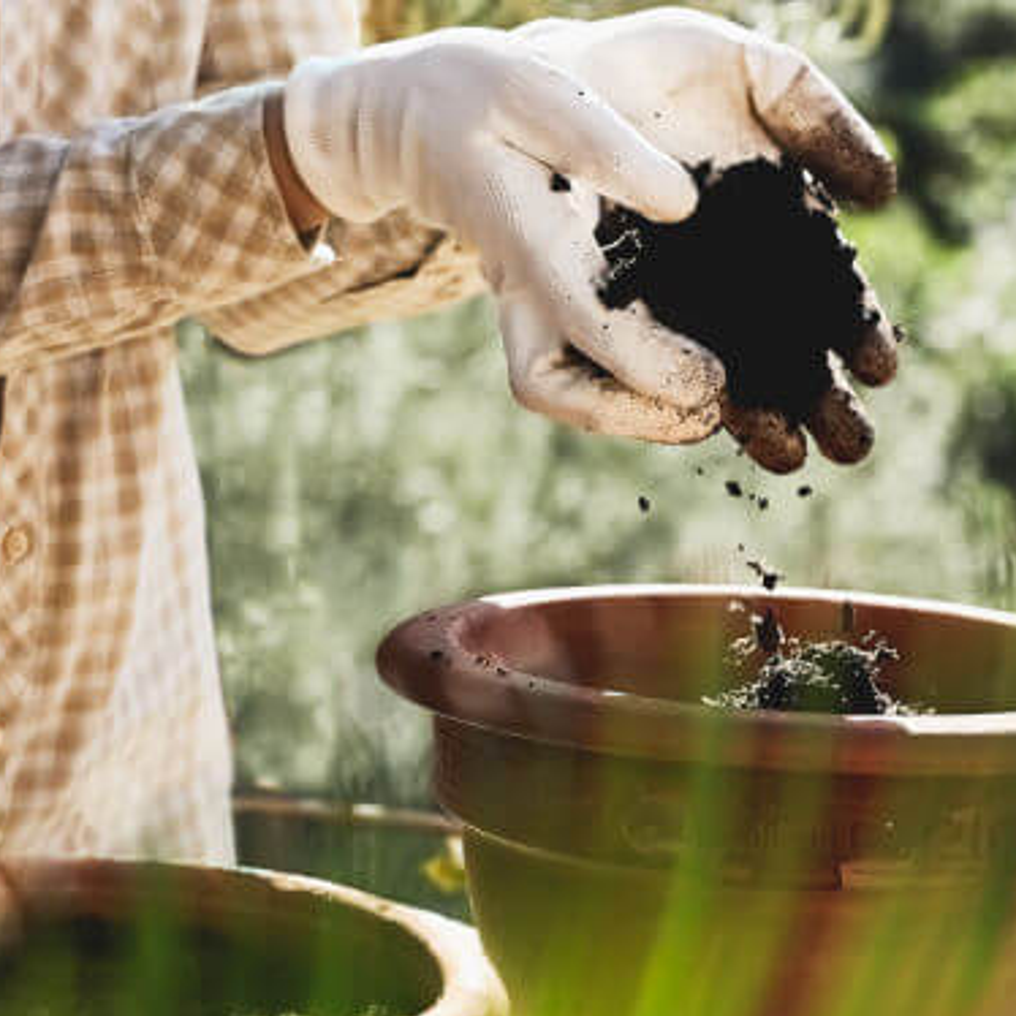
(1) Camera distance of the soil-stained glove seen at <514, 210>?
(A) 35.7 cm
(B) 101.3 cm
(C) 60.1 cm
Solution: B
